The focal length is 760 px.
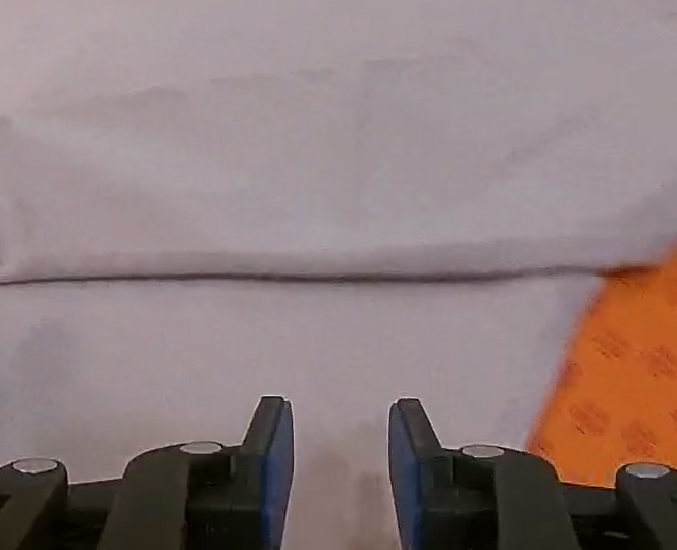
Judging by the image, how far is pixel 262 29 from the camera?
1.057 ft

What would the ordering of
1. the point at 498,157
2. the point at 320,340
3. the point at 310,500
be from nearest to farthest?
1. the point at 310,500
2. the point at 320,340
3. the point at 498,157

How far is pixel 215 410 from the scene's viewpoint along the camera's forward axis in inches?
9.20

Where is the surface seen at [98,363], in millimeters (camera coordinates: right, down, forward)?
(-80, 30, 244)

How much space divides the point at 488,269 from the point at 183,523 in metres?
0.189

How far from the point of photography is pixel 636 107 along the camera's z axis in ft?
0.931

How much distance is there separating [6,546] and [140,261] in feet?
0.652

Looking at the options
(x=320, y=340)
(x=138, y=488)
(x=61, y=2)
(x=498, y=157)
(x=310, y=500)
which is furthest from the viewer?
(x=61, y=2)

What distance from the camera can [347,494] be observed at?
0.218 meters

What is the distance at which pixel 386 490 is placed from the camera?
21.8 cm

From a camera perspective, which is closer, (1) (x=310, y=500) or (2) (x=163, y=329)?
(1) (x=310, y=500)

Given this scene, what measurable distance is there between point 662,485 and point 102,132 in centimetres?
26.4

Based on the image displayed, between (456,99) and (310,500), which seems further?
(456,99)

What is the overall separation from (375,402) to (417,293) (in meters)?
0.042

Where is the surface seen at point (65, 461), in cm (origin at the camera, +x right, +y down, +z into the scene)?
(-8.7, 6.0, 22.6)

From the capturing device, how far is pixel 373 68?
30.4cm

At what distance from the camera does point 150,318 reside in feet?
0.825

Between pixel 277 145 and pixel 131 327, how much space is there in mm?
89

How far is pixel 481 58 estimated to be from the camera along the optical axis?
0.999 ft

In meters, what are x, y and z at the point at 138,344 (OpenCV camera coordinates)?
(-0.067, 0.023, 0.247)

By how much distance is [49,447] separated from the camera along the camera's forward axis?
0.229m

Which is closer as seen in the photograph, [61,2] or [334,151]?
[334,151]

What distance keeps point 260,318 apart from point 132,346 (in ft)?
0.145
